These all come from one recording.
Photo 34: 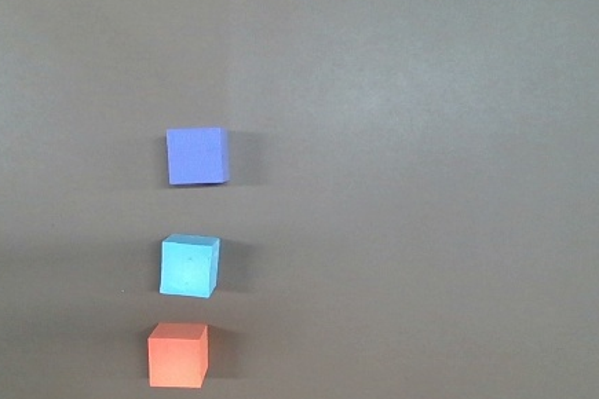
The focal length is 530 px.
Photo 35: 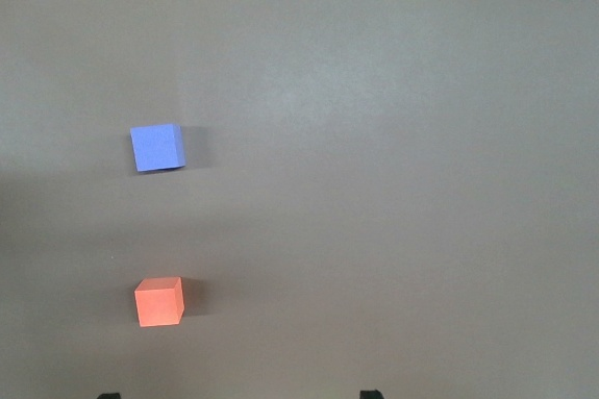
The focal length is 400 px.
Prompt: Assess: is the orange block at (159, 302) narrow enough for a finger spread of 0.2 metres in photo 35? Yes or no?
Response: Yes.

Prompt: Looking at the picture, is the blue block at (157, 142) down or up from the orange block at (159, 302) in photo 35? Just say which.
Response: up

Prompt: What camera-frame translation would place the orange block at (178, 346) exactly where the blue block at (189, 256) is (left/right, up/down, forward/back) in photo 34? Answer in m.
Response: right 0.015, then up 0.105, then back 0.018

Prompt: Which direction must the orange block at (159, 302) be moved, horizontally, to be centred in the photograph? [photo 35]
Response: right

